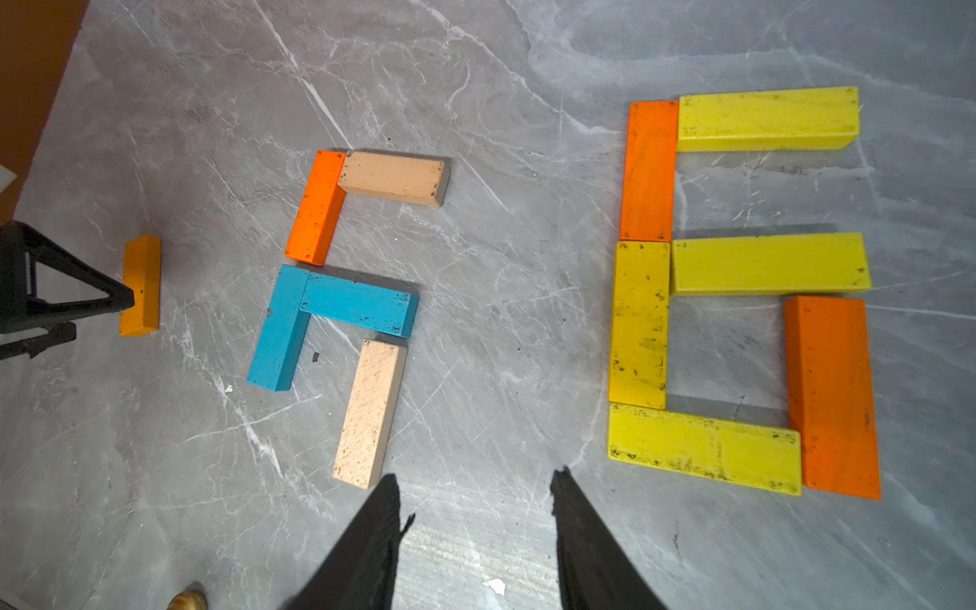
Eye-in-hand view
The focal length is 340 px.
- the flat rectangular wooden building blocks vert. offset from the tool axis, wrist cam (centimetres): 2 up
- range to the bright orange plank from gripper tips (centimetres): 26
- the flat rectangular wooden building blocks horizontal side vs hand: right
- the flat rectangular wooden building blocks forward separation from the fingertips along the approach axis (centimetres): 11
